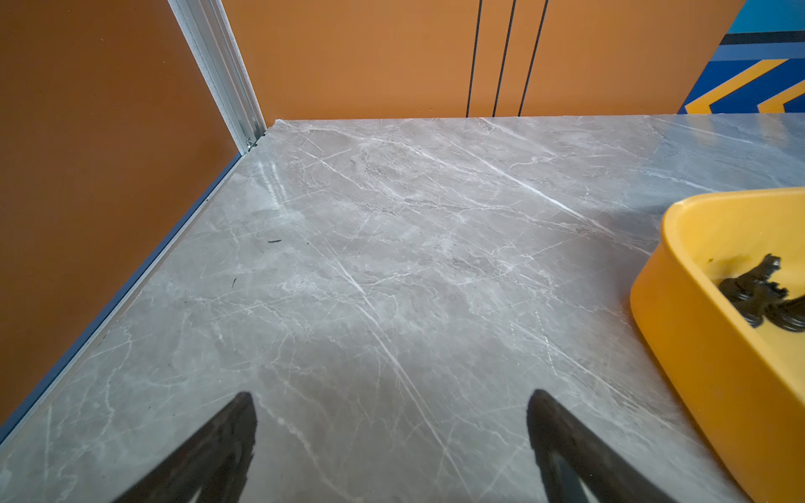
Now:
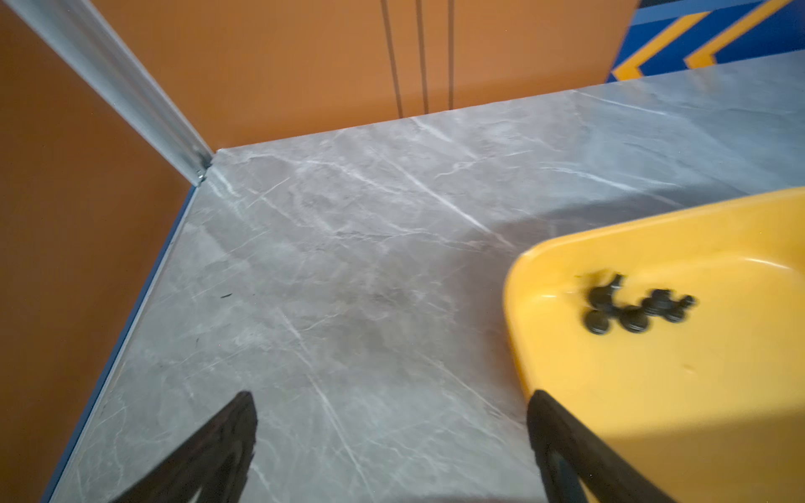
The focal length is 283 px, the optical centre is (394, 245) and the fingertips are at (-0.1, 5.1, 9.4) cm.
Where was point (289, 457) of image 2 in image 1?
[347, 426]
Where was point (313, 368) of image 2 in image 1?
[380, 326]
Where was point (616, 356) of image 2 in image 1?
[780, 351]
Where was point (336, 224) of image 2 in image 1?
[404, 192]
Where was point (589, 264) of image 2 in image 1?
[732, 243]
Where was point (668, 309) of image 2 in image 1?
out of view
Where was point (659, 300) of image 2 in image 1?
out of view
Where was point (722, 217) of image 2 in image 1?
out of view
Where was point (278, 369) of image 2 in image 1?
[335, 321]
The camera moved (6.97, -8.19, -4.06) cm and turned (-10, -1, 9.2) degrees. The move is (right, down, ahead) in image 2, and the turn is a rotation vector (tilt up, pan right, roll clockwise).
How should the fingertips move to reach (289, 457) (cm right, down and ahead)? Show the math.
In image 1: (347, 426)
Lens distortion: small
With the camera's turn undone = (347, 426) rotated by (10, 1, -9.2) degrees = (379, 367)
Disparity in x = 379 − 289 = 90 px
Pixels from centre = 379 − 394 = -15 px
Depth = (focal length × move right − pixels from centre × move ahead) ÷ disparity = (283 × 6.97 − (-15) × (-4.06)) ÷ 90 = (1972.51 − 60.9) ÷ 90 = 1911.61 ÷ 90 = 21.2 cm
Right of the camera ≈ -7.8 cm
Down from the camera ≈ 14.9 cm
Offset = (right, down, depth) − fingertips = (-7.8, 14.9, 21.2) − (-0.1, 5.1, 9.4) = (-7.7, 9.8, 11.8) cm
Between the fingers? no
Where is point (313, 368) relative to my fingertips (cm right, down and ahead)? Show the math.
In image 1: (380, 326)
Lens distortion: small
With the camera's turn undone = (380, 326) rotated by (10, 1, -9.2) degrees = (394, 276)
Disparity in y = 276 − 368 = -92 px
Pixels from centre = 276 − 245 = 31 px
Depth = (focal length × move down − pixels from centre × move ahead) ÷ disparity = (283 × (-8.19) − 31 × (-4.06)) ÷ (-92) = (-2317.77 − (-125.86)) ÷ (-92) = -2191.91 ÷ (-92) = 23.8 cm
Right of the camera ≈ -6.7 cm
Down from the camera ≈ 9.7 cm
Offset = (right, down, depth) − fingertips = (-6.7, 9.7, 23.8) − (-0.1, 5.1, 9.4) = (-6.6, 4.6, 14.4) cm
Between the fingers? no
